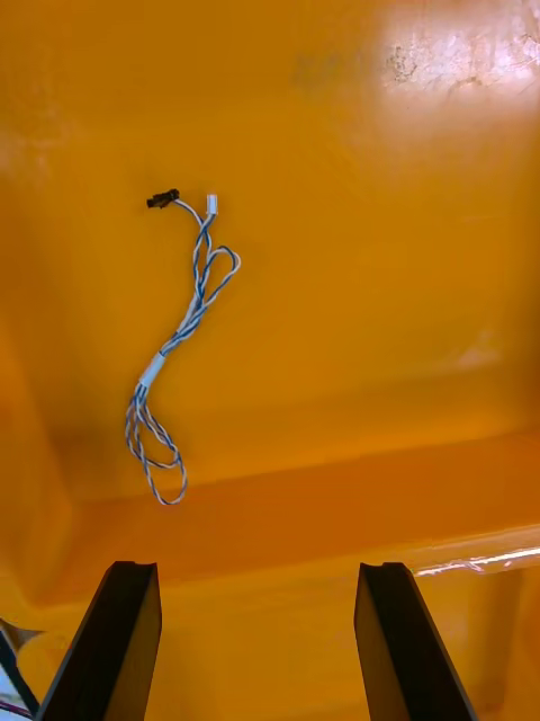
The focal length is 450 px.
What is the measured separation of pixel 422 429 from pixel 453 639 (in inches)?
8.51

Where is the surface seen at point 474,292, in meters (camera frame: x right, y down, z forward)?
(0.113, -0.036, 0.233)

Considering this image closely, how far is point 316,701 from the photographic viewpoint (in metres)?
0.374

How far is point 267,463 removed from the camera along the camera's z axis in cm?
26.6

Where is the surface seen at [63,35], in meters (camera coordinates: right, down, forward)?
(-0.076, -0.125, 0.170)

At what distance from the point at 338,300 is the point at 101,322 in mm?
119

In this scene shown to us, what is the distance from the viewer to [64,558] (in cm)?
23.3

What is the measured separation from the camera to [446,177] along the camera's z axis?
0.677 ft

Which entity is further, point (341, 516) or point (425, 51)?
point (341, 516)

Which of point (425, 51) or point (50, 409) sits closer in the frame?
point (425, 51)

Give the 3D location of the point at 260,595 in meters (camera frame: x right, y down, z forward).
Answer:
(0.000, 0.117, 0.219)

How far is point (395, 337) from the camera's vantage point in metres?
0.239

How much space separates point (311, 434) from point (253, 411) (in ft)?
0.124

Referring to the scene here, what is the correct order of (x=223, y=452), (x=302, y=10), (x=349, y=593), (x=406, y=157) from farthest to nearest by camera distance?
(x=223, y=452) → (x=349, y=593) → (x=406, y=157) → (x=302, y=10)

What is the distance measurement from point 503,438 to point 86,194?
0.890 ft

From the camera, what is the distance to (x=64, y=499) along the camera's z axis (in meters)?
0.254

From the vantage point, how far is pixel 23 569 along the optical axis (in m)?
0.204

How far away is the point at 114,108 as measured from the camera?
18.2 cm

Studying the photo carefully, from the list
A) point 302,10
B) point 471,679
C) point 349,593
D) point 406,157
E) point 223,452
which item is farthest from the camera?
point 471,679

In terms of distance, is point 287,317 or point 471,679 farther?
point 471,679

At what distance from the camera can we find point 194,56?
17.7cm

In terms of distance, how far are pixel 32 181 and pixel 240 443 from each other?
0.547 feet

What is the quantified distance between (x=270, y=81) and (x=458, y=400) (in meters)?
0.196
